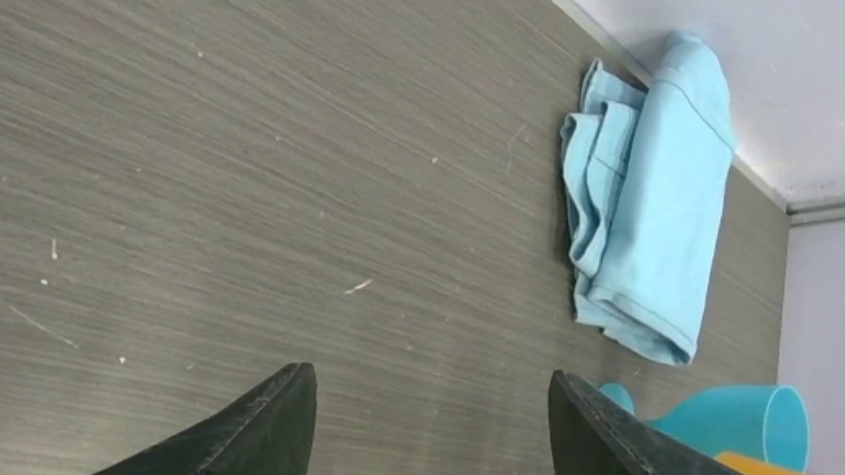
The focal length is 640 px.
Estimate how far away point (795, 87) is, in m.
0.711
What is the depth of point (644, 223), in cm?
58.5
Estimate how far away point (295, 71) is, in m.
0.425
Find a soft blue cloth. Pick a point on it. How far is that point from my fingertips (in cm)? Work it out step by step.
Where the fingertips would meet: pixel (430, 380), depth ≈ 14.9 cm
Soft blue cloth: pixel (647, 158), depth ≈ 59.7 cm
Ahead = object depth - fingertip depth = 59.7 - 14.9 = 44.8 cm
Right of the fingertips ≈ 19.7 cm
Down from the fingertips ≈ -15.7 cm
Total distance = sqrt(ahead^2 + right^2 + down^2) = sqrt(44.8^2 + 19.7^2 + (-15.7)^2) = 51.4 cm
